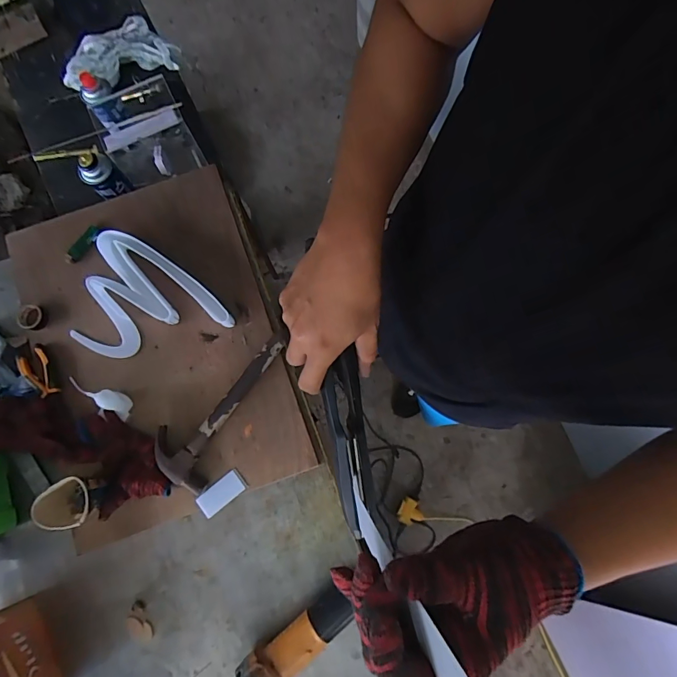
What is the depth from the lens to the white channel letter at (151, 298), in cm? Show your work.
Edges: (70, 334), (235, 323)
Physical size across the view: about 29.0 cm
Apparent size = sqrt((235 - 70)^2 + (334 - 323)^2) = 165 px
Focal length: about 420 px
Distance = focal length * physical size / apparent size = 420 * 29.0 / 165 = 73.8 cm
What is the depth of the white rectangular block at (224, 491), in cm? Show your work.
Edges: (200, 510), (242, 476)
Physical size across the view: about 8.8 cm
Apparent size = sqrt((242 - 200)^2 + (510 - 476)^2) = 54 px
Distance = focal length * physical size / apparent size = 420 * 8.8 / 54 = 68.4 cm
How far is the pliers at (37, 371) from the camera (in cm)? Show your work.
Edges: (27, 344), (46, 396)
Physical size across the view: about 9.7 cm
Apparent size = sqrt((46 - 27)^2 + (396 - 344)^2) = 55 px
Distance = focal length * physical size / apparent size = 420 * 9.7 / 55 = 74.1 cm
